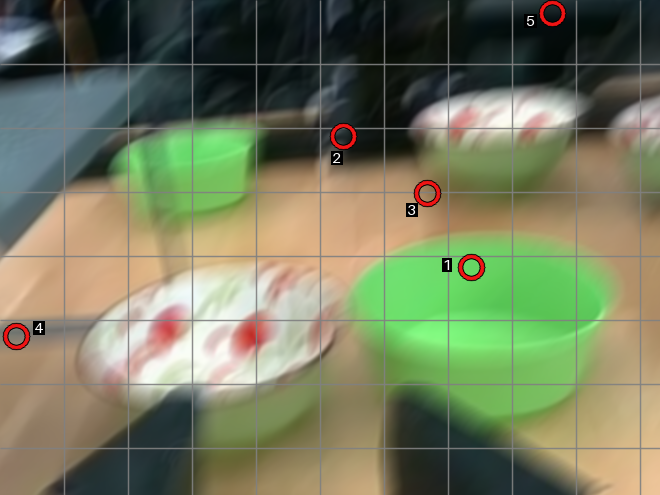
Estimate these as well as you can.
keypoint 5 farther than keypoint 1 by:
25 inches
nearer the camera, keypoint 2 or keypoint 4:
Keypoint 4
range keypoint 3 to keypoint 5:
22 inches
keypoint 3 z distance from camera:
26 inches
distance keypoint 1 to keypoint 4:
11 inches
